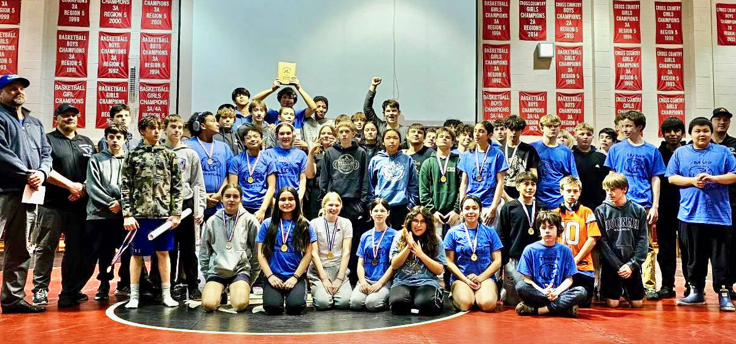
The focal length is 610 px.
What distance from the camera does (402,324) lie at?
4.66m

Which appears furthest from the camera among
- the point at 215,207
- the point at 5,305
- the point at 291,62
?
the point at 291,62

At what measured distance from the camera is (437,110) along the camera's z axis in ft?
39.5

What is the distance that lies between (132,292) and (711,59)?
40.8 feet

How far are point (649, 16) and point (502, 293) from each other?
9827 millimetres

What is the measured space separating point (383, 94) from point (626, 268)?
290 inches

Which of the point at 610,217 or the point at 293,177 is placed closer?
the point at 610,217

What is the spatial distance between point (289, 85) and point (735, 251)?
6817 millimetres

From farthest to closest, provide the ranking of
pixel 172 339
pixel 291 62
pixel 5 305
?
pixel 291 62, pixel 5 305, pixel 172 339

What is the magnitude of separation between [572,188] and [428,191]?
139 cm

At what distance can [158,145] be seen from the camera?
18.6 ft

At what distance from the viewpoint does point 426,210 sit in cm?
541

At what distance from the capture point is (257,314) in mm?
5197

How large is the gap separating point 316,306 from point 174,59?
852 cm

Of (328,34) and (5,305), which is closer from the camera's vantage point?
(5,305)

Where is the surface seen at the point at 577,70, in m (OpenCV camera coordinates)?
(4.49, -2.17, 12.74)

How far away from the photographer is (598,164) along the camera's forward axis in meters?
6.55

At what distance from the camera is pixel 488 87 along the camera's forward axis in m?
12.7

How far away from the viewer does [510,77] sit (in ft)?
41.8

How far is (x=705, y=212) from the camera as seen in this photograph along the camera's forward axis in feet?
17.6

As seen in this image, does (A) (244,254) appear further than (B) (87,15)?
No

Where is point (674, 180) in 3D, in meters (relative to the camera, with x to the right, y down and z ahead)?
(2.87, 0.08, 5.50)

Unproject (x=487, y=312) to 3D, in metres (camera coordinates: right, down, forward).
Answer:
(1.04, 1.22, 5.25)
